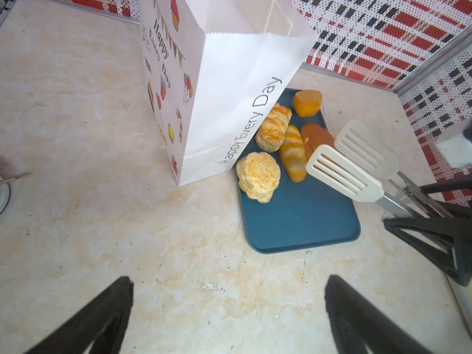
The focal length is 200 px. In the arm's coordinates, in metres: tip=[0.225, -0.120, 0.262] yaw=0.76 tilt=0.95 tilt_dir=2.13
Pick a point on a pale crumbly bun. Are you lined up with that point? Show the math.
Pale crumbly bun: pixel (260, 176)
Where the gripper would land, going straight down: (182, 283)
Offset right in the image ≈ 0.118 m
Offset up in the image ≈ 0.161 m
Image right, in the arm's axes = (cos(yaw), sin(yaw)) = (cos(0.76), sin(0.76)) = (0.725, 0.689)
Image up, in the arm's axes = (-sin(yaw), cos(yaw)) = (-0.689, 0.725)
Move = offset right × image right + offset up × image up = 0.118 × (0.725, 0.689) + 0.161 × (-0.689, 0.725) = (-0.025, 0.198) m
Target = tip + move = (0.225, -0.120) + (-0.025, 0.198) = (0.200, 0.078) m
Length of the move = √((-0.025)² + 0.198²) = 0.200 m
Lined up (within 0.02 m)? 0.200 ≥ 0.02, so no
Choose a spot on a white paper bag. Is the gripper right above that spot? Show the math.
White paper bag: pixel (226, 91)
Where the gripper would land, going straight down: (182, 283)
Offset right in the image ≈ 0.009 m
Offset up in the image ≈ 0.156 m
Image right, in the arm's axes = (cos(yaw), sin(yaw)) = (cos(0.76), sin(0.76)) = (0.725, 0.689)
Image up, in the arm's axes = (-sin(yaw), cos(yaw)) = (-0.689, 0.725)
Move = offset right × image right + offset up × image up = 0.009 × (0.725, 0.689) + 0.156 × (-0.689, 0.725) = (-0.101, 0.119) m
Target = tip + move = (0.225, -0.120) + (-0.101, 0.119) = (0.124, -0.001) m
Length of the move = √((-0.101)² + 0.119²) = 0.156 m
Lined up (within 0.02 m)? 0.156 ≥ 0.02, so no
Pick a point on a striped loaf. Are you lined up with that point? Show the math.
Striped loaf: pixel (294, 153)
Where the gripper would land, going straight down: (182, 283)
Offset right in the image ≈ 0.208 m
Offset up in the image ≈ 0.227 m
Image right, in the arm's axes = (cos(yaw), sin(yaw)) = (cos(0.76), sin(0.76)) = (0.725, 0.689)
Image up, in the arm's axes = (-sin(yaw), cos(yaw)) = (-0.689, 0.725)
Move = offset right × image right + offset up × image up = 0.208 × (0.725, 0.689) + 0.227 × (-0.689, 0.725) = (-0.006, 0.308) m
Target = tip + move = (0.225, -0.120) + (-0.006, 0.308) = (0.219, 0.188) m
Length of the move = √((-0.006)² + 0.308²) = 0.308 m
Lined up (within 0.02 m)? 0.308 ≥ 0.02, so no
